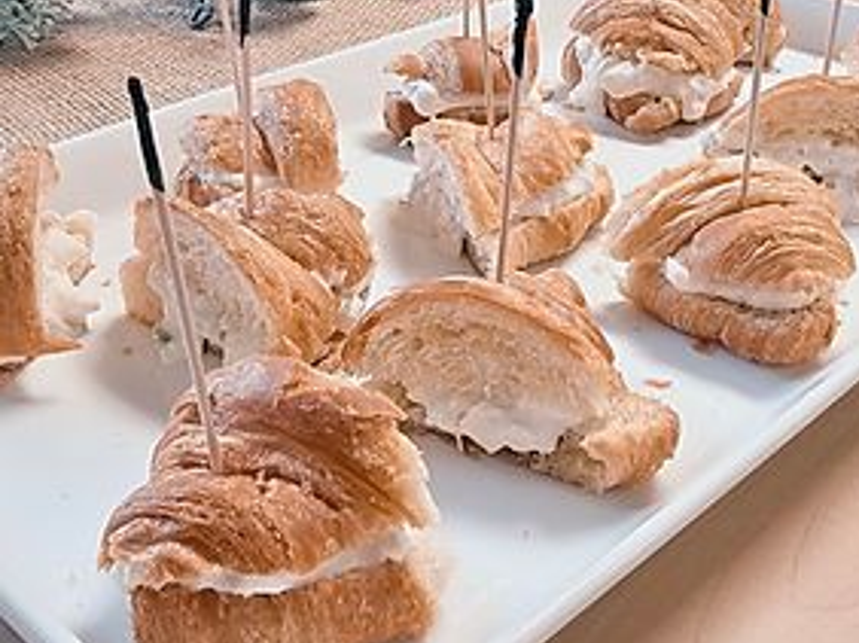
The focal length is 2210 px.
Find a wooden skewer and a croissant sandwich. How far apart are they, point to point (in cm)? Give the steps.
Wooden skewer: at (175, 266), depth ≈ 47.2 cm
Croissant sandwich: at (275, 525), depth ≈ 46.9 cm
Difference in the image plane ≈ 5.9 cm
Depth difference = 47.2 − 46.9 = 0.3 cm
Total distance = √(difference in the image plane² + depth difference²) = √(5.9² + 0.3²) = 5.9 cm
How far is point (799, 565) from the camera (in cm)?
53.2
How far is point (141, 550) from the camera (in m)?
0.465
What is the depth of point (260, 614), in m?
0.465
